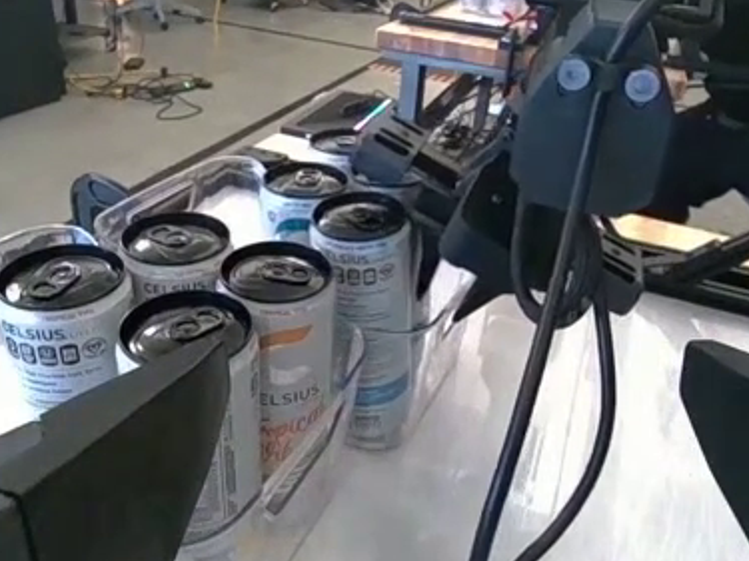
Question: How far is it from the fingertips to the soda can seen at [176, 246]? Round it.
Answer: approximately 26 cm

